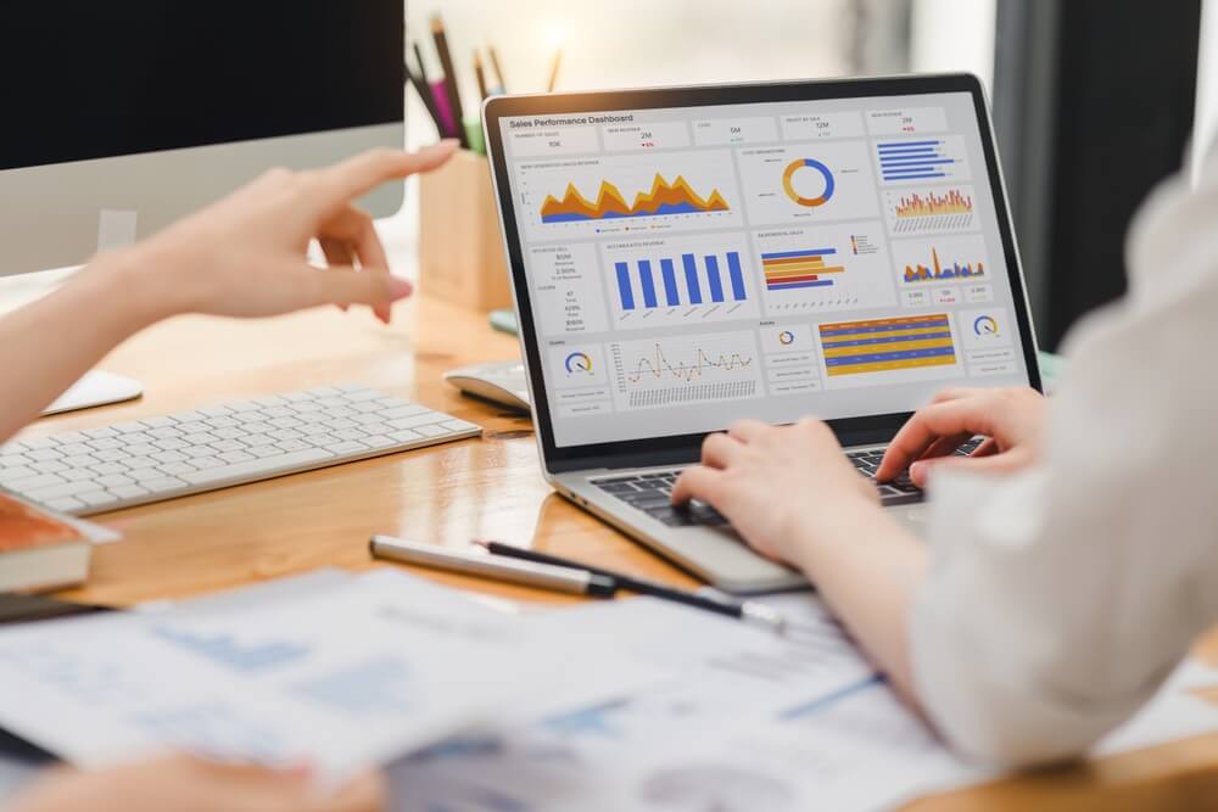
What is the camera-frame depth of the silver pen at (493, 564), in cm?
149.2
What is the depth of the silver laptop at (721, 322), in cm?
167.6
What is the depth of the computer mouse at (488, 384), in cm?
178.4
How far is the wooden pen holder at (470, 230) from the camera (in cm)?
205.9
